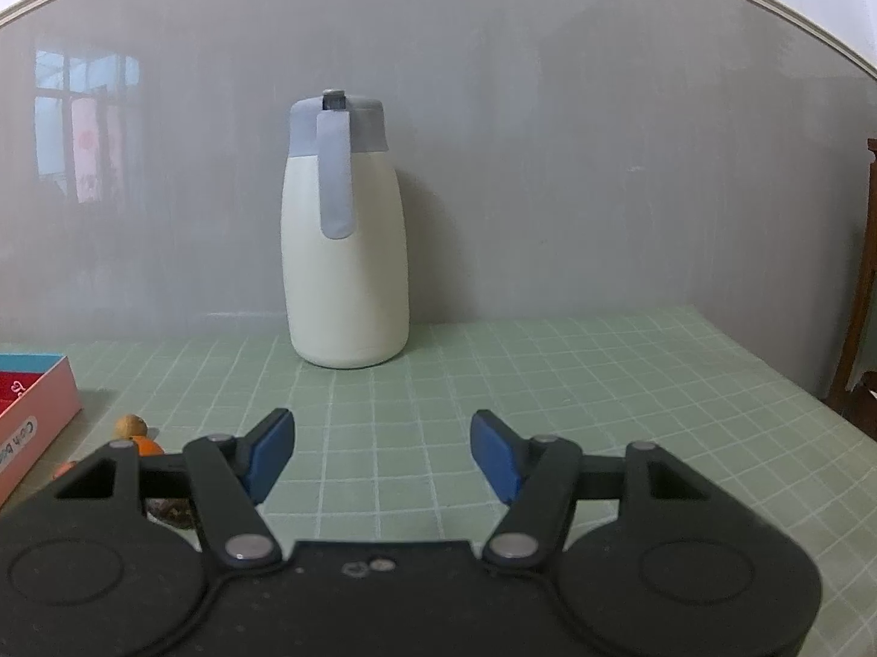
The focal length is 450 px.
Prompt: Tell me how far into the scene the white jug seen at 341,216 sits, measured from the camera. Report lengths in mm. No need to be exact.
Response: The range from the camera to the white jug seen at 341,216 is 361 millimetres.

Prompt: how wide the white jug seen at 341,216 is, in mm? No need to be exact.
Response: To fit around the white jug seen at 341,216, the fingers should spread 123 millimetres.

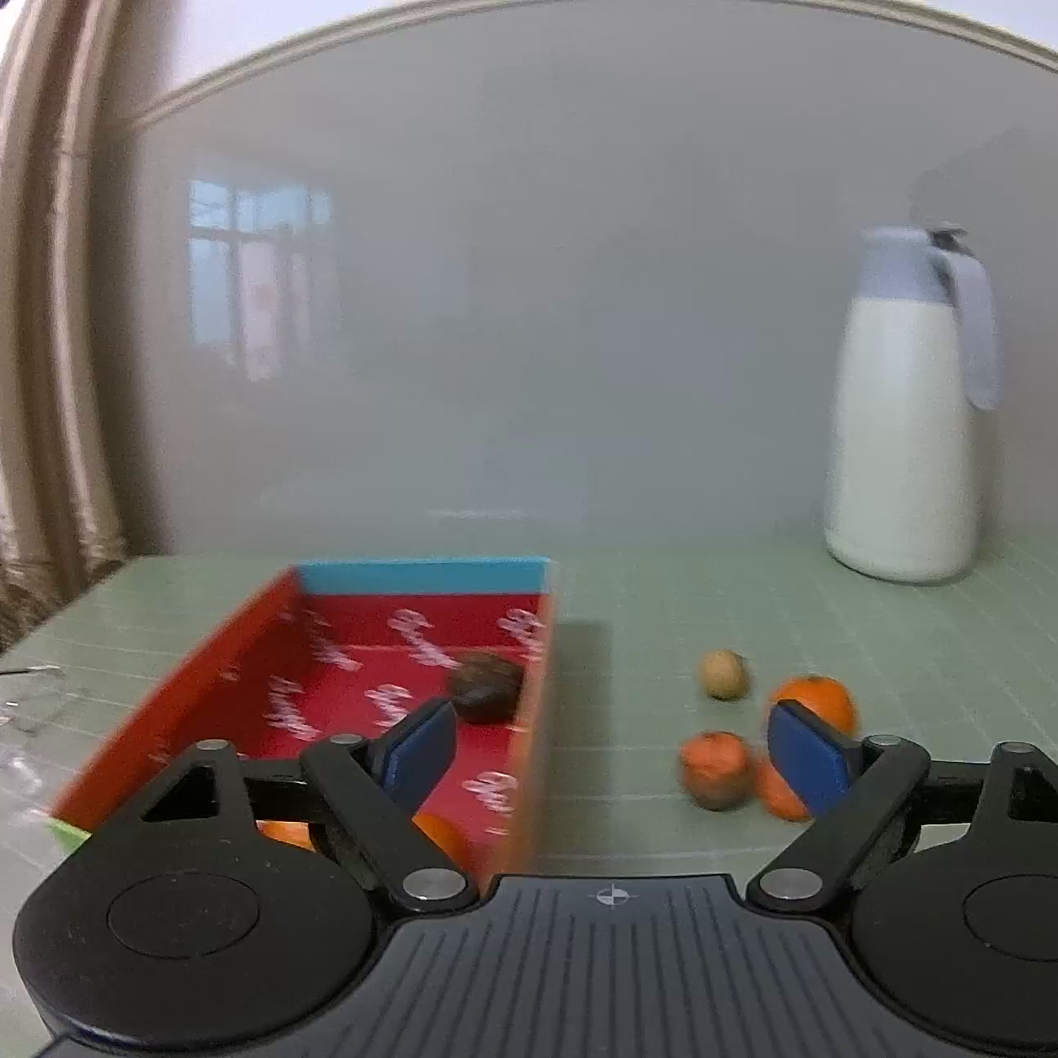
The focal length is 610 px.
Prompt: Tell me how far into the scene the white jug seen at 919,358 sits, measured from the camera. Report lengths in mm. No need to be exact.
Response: The range from the camera to the white jug seen at 919,358 is 377 millimetres.

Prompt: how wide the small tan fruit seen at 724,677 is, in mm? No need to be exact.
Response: To fit around the small tan fruit seen at 724,677, the fingers should spread 26 millimetres.

